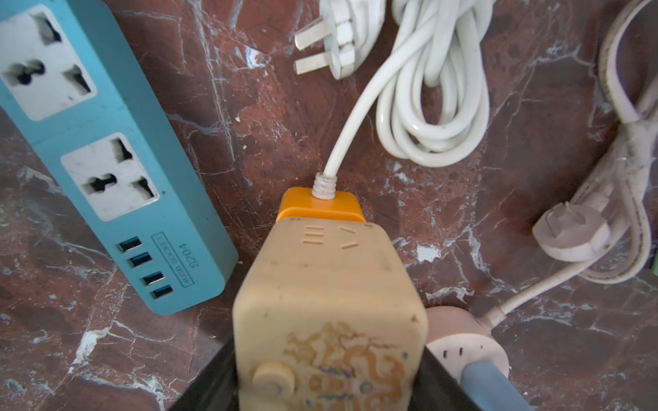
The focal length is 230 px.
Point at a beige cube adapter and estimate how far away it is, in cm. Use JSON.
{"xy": [330, 319], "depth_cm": 6.1}
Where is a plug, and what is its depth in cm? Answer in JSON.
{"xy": [572, 228], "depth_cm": 15.7}
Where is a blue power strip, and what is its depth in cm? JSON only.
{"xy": [78, 100], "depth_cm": 10.4}
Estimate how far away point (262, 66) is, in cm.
13.3
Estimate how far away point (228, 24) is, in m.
0.126
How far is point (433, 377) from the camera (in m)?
0.068
